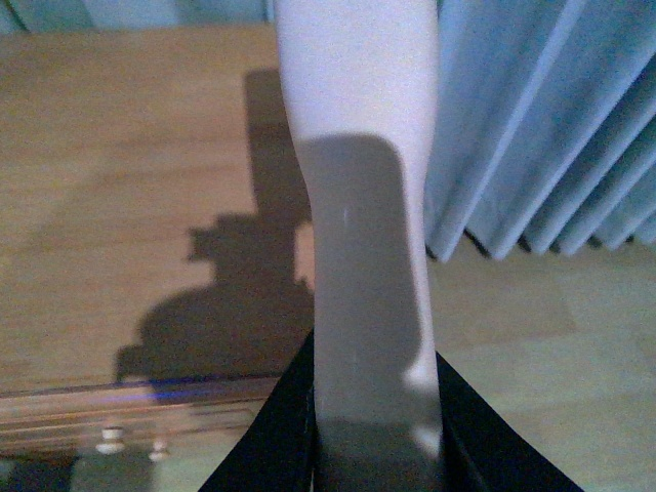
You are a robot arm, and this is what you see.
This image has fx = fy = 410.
Q: How far from the brush handle at (x=360, y=204) is point (x=155, y=281) (meters)? Number only.
A: 0.228
Q: Work out how far point (x=62, y=295) is from point (x=339, y=126). Report lengths in meters. Number only.
A: 0.257
Q: i need the depth for point (x=509, y=190)
Report lengths in meters. Number only.
A: 0.737
